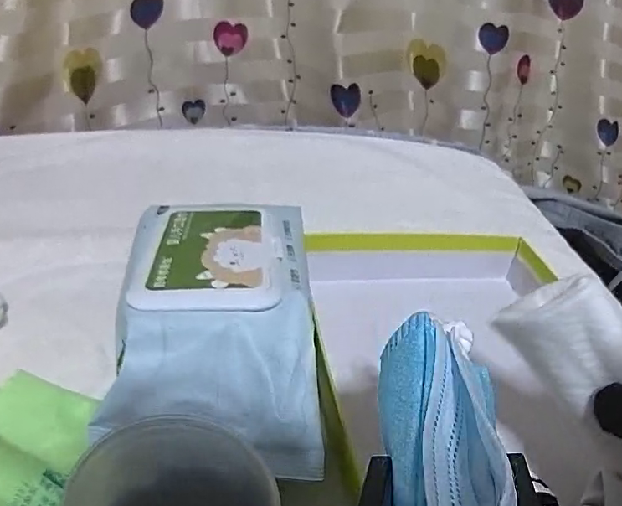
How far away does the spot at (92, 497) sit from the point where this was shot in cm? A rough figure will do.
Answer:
13 centimeters
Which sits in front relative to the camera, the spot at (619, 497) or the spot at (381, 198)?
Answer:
the spot at (619, 497)
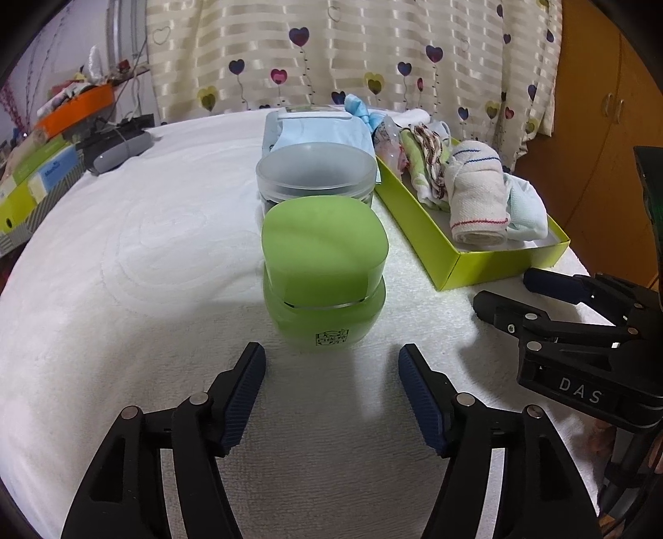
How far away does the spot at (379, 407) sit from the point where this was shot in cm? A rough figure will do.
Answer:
11 centimeters
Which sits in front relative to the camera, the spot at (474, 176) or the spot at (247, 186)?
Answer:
the spot at (474, 176)
